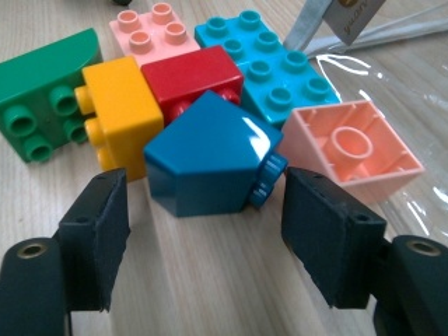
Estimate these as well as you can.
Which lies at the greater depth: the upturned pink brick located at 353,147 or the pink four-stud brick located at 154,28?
The pink four-stud brick

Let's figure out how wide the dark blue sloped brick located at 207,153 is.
39mm

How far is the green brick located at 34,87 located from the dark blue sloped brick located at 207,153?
63mm

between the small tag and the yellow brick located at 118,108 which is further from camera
The small tag

